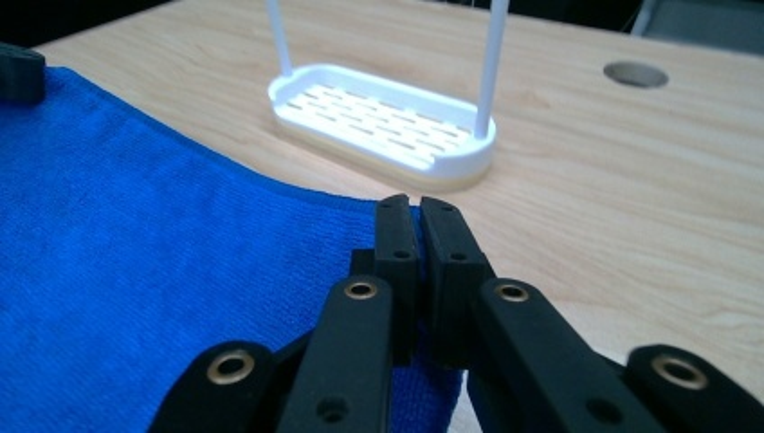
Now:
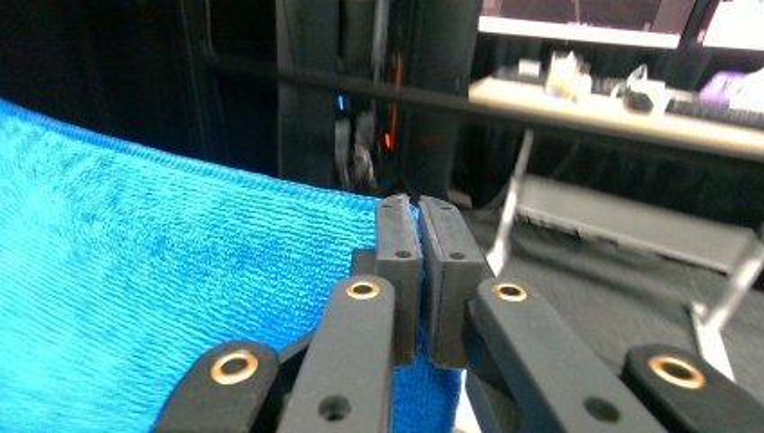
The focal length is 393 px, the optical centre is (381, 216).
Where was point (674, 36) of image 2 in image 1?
out of view
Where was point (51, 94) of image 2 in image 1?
out of view
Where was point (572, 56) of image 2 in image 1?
out of view
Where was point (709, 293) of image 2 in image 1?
out of view
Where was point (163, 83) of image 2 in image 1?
out of view
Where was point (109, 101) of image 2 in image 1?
out of view
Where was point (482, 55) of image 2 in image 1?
out of view
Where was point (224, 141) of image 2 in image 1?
out of view
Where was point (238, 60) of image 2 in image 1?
out of view
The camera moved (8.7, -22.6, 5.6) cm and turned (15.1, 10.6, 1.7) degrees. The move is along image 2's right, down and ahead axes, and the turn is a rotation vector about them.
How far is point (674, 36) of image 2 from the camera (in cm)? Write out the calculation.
Same point in image 1: out of view, so can't triangulate
Estimated depth ≈ 111.5 cm
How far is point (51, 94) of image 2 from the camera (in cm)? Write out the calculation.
Same point in image 1: out of view, so can't triangulate
Estimated depth ≈ 105.0 cm
